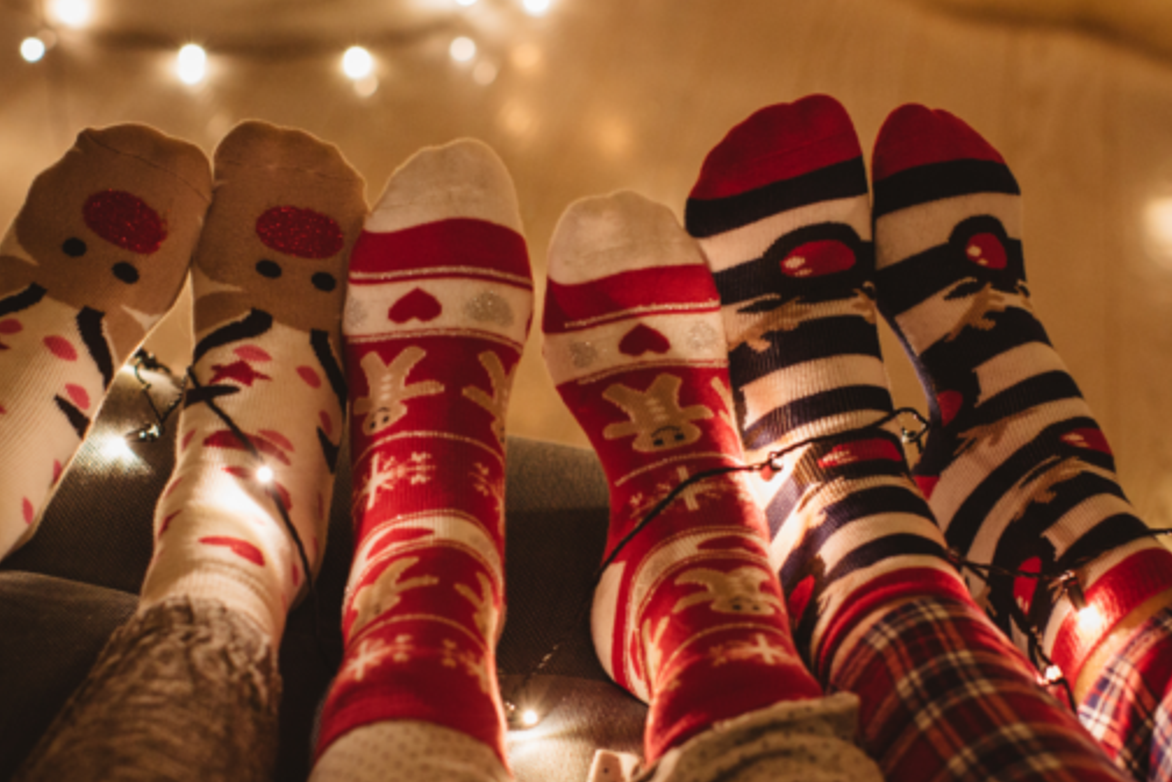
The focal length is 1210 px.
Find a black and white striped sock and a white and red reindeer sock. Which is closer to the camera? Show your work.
Black and white striped sock: at (812, 357), depth ≈ 63.0 cm
White and red reindeer sock: at (431, 443), depth ≈ 56.8 cm
Comparison: 56.8 < 63.0
Closer: white and red reindeer sock
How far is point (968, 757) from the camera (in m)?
0.412
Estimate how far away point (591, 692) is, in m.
0.530
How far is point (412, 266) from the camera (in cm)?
63.3
